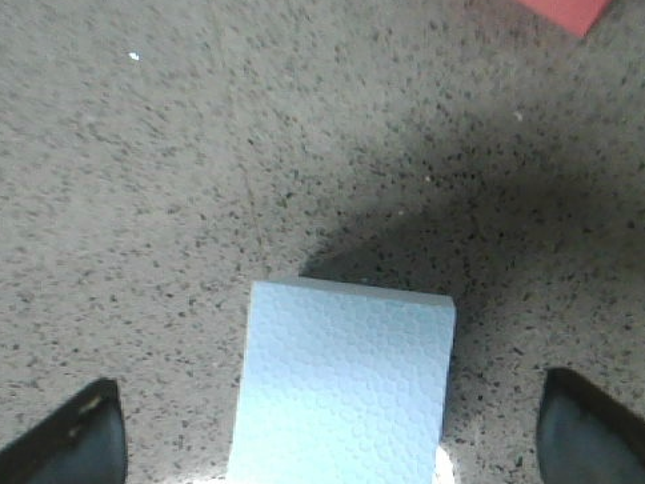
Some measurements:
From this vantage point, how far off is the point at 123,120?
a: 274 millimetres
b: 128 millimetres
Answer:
a
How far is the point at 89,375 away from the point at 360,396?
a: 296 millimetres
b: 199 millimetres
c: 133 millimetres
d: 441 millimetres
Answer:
c
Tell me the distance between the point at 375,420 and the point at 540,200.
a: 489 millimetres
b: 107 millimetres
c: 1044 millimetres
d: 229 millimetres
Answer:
b
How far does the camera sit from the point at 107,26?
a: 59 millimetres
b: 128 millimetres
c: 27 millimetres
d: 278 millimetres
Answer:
d
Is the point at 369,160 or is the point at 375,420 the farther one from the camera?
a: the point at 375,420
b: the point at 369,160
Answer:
b
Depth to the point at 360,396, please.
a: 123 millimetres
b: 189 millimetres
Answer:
b
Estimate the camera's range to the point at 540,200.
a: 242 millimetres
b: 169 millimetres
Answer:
a
